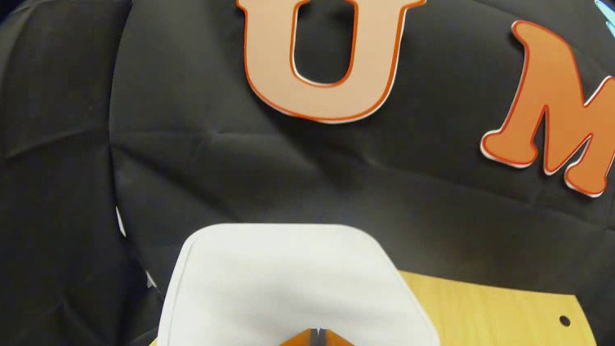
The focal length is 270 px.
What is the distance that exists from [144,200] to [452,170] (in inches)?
28.81

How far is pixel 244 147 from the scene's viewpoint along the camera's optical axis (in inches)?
22.05

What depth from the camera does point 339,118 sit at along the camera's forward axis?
0.480 metres

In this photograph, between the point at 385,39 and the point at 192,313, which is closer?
the point at 192,313

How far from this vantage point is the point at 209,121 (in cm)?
54.2

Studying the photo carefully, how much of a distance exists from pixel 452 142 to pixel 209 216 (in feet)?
1.941

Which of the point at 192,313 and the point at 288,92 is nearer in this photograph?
the point at 192,313

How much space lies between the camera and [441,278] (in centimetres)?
57.7

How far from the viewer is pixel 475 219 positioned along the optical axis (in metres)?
0.450

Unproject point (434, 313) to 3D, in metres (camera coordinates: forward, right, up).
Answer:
(0.463, 0.292, -0.355)

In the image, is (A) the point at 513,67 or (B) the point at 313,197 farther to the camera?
(B) the point at 313,197

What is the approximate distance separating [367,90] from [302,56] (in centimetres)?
14.0

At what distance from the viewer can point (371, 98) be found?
1.443ft

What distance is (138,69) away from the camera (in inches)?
18.78

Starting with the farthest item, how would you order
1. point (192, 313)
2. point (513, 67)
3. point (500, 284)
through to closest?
point (500, 284) > point (513, 67) > point (192, 313)

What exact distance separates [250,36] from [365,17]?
0.226 metres

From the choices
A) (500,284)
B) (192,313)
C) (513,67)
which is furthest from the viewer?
(500,284)

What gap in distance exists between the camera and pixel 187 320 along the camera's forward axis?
5.85 inches

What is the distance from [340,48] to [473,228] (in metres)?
0.481

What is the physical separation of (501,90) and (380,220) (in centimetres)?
39.4

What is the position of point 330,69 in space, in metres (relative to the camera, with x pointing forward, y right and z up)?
(0.445, 0.040, 0.216)

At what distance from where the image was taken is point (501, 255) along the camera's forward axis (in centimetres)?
45.1

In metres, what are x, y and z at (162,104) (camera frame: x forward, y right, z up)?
(0.516, -0.329, 0.190)
